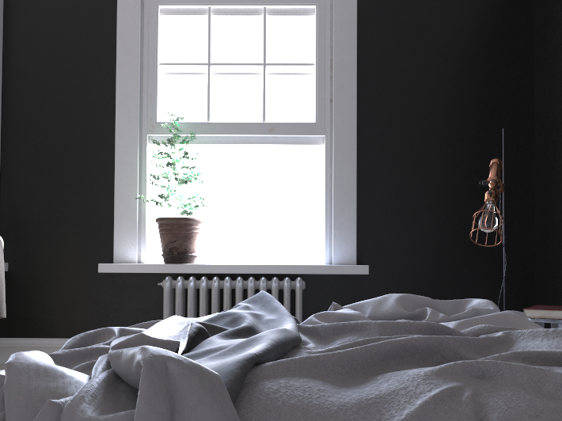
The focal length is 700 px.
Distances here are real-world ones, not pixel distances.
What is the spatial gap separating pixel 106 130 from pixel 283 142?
4.57ft

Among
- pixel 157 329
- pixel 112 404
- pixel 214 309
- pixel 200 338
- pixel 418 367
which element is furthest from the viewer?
pixel 214 309

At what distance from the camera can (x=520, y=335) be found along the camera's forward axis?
2.10 m

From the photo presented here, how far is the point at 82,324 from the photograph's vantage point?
5404 millimetres

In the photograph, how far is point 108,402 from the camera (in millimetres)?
1338

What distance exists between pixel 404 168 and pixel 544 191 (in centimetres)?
105

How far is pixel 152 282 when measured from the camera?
542cm

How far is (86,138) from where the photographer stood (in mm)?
5504

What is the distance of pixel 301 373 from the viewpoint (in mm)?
1604

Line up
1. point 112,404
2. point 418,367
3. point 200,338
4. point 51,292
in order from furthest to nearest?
point 51,292 > point 200,338 > point 418,367 > point 112,404

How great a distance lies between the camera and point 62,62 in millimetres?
5549

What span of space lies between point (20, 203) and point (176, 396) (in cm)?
458

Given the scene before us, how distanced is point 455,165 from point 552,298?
1228mm

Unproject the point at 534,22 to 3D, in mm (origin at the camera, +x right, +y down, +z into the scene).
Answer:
(1973, -1460, 5543)

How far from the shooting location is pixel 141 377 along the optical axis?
1261 millimetres

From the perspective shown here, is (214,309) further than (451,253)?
No

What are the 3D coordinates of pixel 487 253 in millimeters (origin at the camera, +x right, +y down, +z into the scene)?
(1593, 335, 5437)

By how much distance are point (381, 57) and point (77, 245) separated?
2.79 meters

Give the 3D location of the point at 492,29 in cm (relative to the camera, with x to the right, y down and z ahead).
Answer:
(165, -141, 556)

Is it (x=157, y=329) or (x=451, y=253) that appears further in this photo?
(x=451, y=253)

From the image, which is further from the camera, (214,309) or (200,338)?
(214,309)

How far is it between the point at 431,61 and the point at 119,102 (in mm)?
2444

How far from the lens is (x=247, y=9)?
18.0ft
